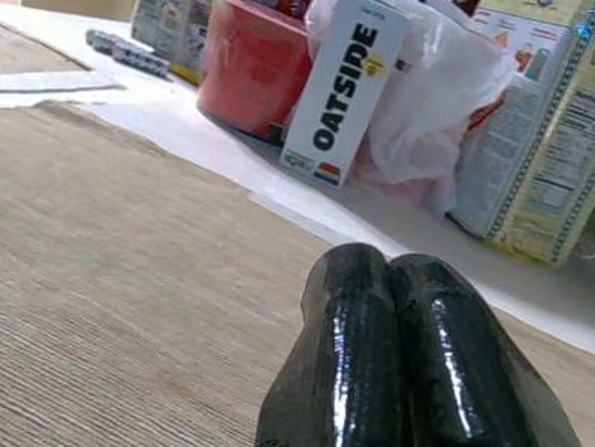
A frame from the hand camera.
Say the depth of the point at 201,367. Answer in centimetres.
16.9

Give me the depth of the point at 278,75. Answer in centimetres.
40.6

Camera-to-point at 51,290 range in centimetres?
17.8

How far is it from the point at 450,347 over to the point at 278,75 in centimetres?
35.9

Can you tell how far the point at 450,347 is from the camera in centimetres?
6.6

